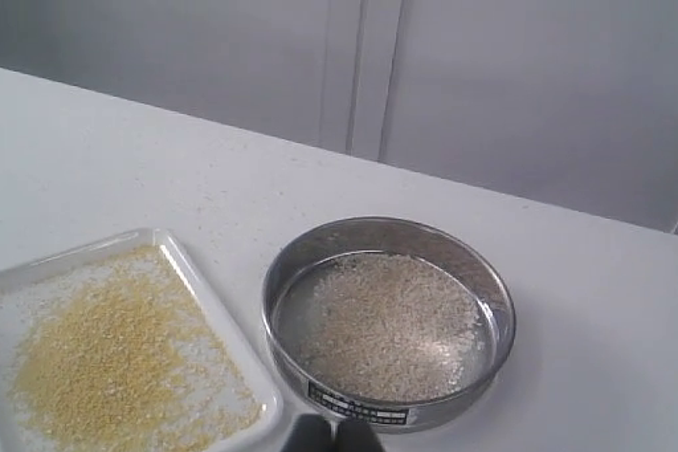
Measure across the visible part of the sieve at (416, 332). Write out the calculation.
True span ≈ 20.3 cm
Edges: (263, 288), (506, 358)
Span in the image = sqrt((506 - 263)^2 + (358 - 288)^2) = 253 px
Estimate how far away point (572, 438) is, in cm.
50.5
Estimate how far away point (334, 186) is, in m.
0.702
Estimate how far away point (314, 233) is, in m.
0.590
